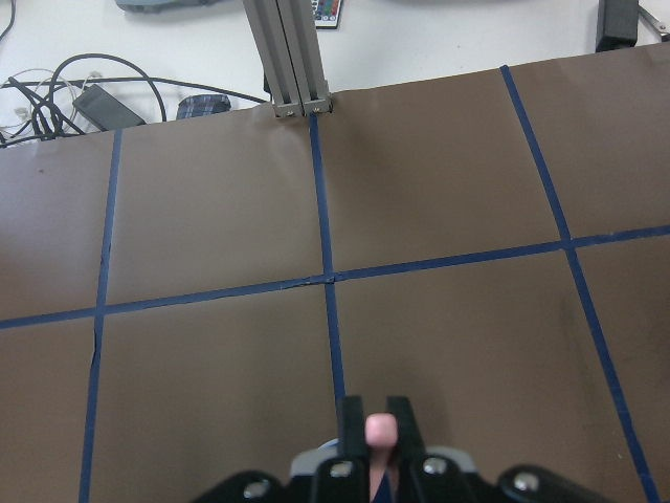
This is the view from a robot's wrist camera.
> Between the point at [406, 374] and the point at [388, 419], which is further from where the shot was taken?
(A) the point at [406, 374]
(B) the point at [388, 419]
A
> Given the point at [357, 428] and the point at [72, 151], return the one farther from the camera.
(A) the point at [72, 151]
(B) the point at [357, 428]
A
> How far is it from the point at [241, 93] over to the point at [72, 151]?
(A) 4.3 inches
(B) 9.3 inches
(C) 20.1 inches
B
> Camera distance of the point at [4, 316]?
(A) 20.5 inches
(B) 31.8 inches
A
> what is distance of the point at [48, 157] to the camera
(A) 3.1 inches
(B) 23.9 inches
(C) 6.2 inches
(D) 12.1 inches
B
